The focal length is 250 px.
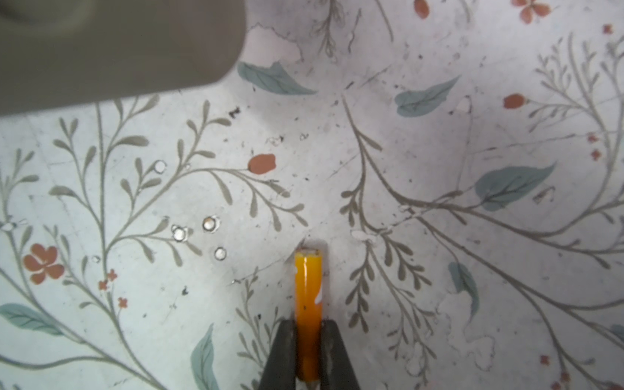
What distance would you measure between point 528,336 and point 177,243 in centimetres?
14.1

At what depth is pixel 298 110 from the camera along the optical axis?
0.322 ft

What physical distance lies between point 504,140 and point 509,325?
6.7 centimetres

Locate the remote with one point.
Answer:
[89, 34]

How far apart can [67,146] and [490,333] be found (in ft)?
0.595

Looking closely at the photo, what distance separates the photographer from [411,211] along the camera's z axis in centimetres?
9.8

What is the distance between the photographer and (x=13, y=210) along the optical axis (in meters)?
0.099

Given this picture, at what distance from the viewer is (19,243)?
0.099 metres

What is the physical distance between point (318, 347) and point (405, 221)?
5.5 centimetres

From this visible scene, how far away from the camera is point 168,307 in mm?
99

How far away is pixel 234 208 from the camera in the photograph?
9.8 cm

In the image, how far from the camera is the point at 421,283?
0.098 metres

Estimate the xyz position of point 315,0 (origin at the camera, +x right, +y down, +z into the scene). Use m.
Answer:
(0.001, -0.072, 0.098)

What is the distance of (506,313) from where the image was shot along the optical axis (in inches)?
3.85

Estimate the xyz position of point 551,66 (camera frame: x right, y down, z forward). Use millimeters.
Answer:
(93, -47, 97)
